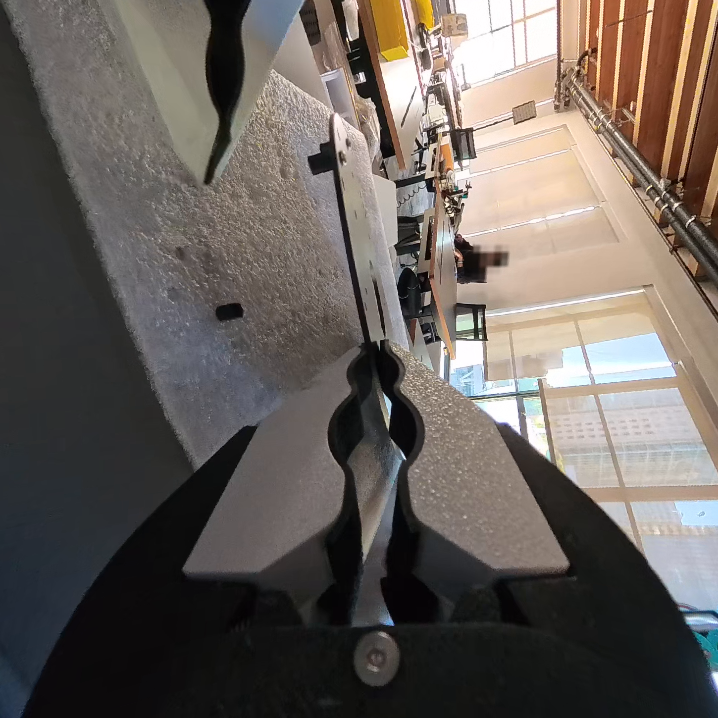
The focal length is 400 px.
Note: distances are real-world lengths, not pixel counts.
The distance from point (324,406) to point (292,301) is 4.6 inches.
The distance from the camera to point (456,37) is 147.7 inches.
Measured from the camera, the closer of point (265,565) and point (4,241) is point (265,565).
Seen from the camera, of point (364,493) and point (331,413) the further one is point (364,493).
The real-world distance between point (4,241) and point (456,37) is approximately 187.1 inches.
The picture puts point (292,301) at a depth of 8.2 inches.
The estimated distance from point (265,565) to point (364,493) is 8.4 inches.
Seen from the camera, point (324,406) lies at a depth of 4.0 inches.
